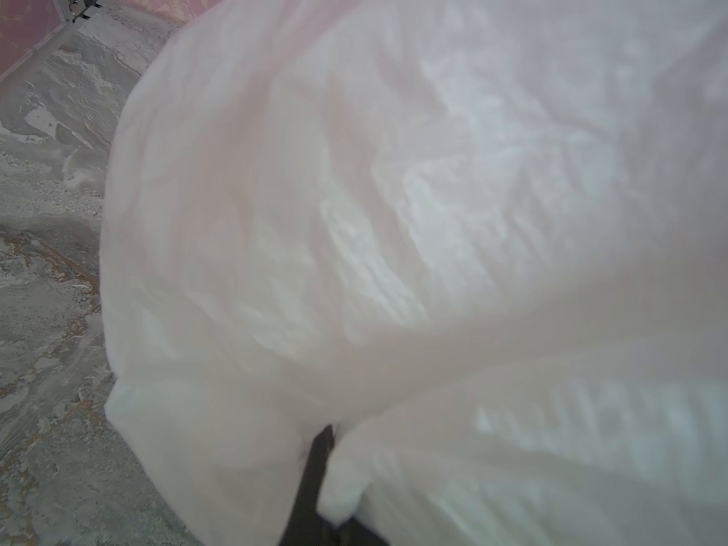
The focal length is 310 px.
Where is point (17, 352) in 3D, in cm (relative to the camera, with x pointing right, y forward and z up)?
(-21.5, 17.0, -4.6)

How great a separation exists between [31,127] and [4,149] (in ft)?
0.096

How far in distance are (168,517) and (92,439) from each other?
6.1 centimetres

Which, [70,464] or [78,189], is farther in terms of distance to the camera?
[78,189]

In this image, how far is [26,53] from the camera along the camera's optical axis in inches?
12.35

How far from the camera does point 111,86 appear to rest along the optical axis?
281 mm

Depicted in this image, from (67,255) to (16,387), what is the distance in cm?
8.6

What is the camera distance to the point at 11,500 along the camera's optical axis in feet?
0.474

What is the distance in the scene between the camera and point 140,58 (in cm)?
31.1

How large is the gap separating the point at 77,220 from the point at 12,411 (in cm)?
12.8

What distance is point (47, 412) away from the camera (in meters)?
0.164

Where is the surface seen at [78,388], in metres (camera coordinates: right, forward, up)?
(-0.177, 0.174, -0.067)

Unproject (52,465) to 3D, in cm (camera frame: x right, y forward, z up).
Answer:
(-17.4, 15.6, -10.1)

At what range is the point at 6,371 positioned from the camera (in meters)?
0.164

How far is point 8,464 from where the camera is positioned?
149 mm

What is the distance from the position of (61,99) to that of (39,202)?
114 mm

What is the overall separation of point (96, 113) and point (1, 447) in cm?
26.1

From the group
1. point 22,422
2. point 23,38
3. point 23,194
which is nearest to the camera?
point 22,422

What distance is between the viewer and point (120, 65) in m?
0.296

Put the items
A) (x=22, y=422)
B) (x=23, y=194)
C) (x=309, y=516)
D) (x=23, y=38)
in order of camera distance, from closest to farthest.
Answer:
(x=309, y=516) → (x=22, y=422) → (x=23, y=194) → (x=23, y=38)

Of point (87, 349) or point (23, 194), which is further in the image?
point (23, 194)

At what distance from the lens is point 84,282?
0.199 m

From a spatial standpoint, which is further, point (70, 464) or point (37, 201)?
point (37, 201)
